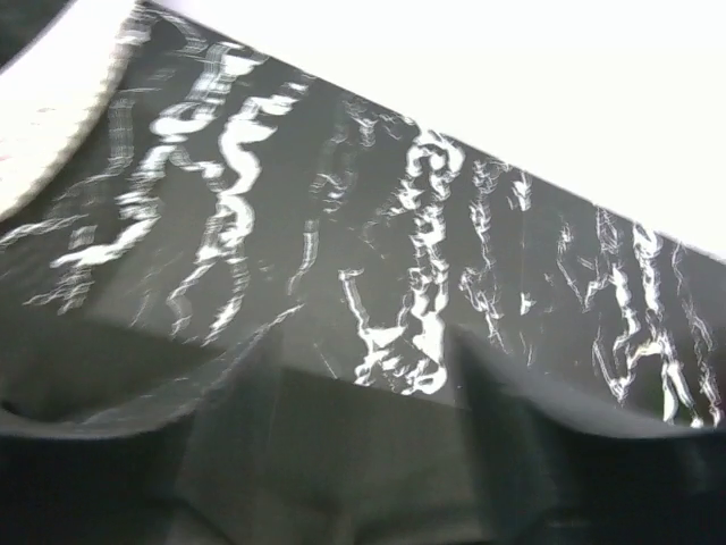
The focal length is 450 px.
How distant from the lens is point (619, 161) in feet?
1.149

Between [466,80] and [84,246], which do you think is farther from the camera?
[466,80]

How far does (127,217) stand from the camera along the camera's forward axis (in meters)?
0.242

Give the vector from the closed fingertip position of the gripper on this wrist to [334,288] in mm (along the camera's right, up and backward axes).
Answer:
(-18, 12, -118)

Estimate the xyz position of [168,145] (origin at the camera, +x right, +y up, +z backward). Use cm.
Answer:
(-12.2, 8.0, -26.9)

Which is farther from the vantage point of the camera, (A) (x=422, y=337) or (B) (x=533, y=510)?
(A) (x=422, y=337)

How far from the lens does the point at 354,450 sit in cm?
22.6

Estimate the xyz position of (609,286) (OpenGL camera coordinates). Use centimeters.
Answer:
(19.3, -0.7, -35.2)

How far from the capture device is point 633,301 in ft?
1.165

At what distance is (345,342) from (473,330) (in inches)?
3.47

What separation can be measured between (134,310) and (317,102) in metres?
0.197

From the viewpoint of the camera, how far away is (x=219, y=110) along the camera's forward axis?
294mm

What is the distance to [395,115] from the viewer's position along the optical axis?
351 mm

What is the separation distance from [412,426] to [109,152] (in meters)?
0.233

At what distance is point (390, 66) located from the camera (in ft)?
1.050

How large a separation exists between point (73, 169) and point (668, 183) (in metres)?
0.425

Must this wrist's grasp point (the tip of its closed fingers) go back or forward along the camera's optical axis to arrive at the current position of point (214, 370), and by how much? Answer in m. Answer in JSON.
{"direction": "back", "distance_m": 0.046}

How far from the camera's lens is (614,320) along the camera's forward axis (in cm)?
33.8

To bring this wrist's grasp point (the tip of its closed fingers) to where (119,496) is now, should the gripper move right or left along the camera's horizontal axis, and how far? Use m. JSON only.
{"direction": "left", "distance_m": 0.031}

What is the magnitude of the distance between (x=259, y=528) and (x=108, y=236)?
0.165 meters

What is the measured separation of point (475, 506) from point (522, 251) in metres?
0.183

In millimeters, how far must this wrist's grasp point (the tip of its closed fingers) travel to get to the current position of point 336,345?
106

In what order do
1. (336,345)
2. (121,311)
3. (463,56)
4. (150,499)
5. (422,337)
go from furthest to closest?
1. (463,56)
2. (422,337)
3. (336,345)
4. (121,311)
5. (150,499)

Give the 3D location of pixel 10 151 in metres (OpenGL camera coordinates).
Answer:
(-0.173, 0.061, -0.212)

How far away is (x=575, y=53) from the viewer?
0.282m

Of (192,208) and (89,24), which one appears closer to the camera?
(89,24)

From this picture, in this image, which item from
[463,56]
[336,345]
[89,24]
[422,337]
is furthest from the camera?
[463,56]
